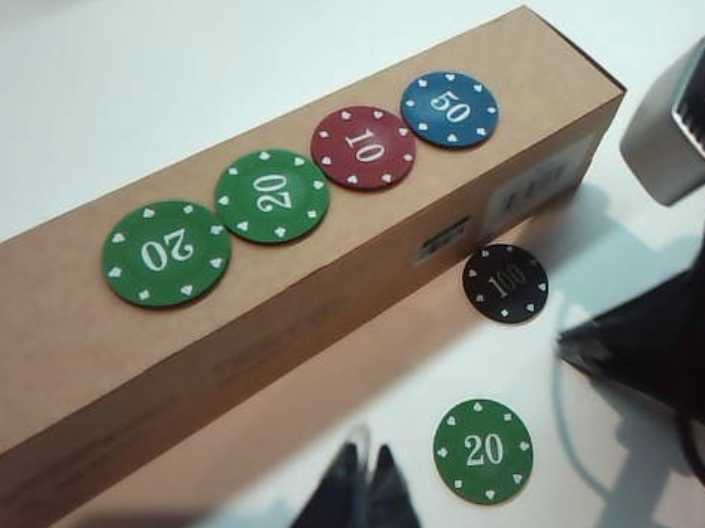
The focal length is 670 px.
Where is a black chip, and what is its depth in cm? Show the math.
Location: (504, 281)
Edge pixels: (475, 253), (535, 313)
Apparent size = sqrt((535 - 475)**2 + (313 - 253)**2) = 85 px
Real size ~ 3.8 cm
Distance = focal length * real size / apparent size = 670 * 3.8 / 85 = 30.0 cm
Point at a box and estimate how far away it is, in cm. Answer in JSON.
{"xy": [70, 382], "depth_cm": 19.3}
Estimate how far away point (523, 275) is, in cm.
30.7
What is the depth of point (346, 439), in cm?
25.9
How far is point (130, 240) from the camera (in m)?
0.22
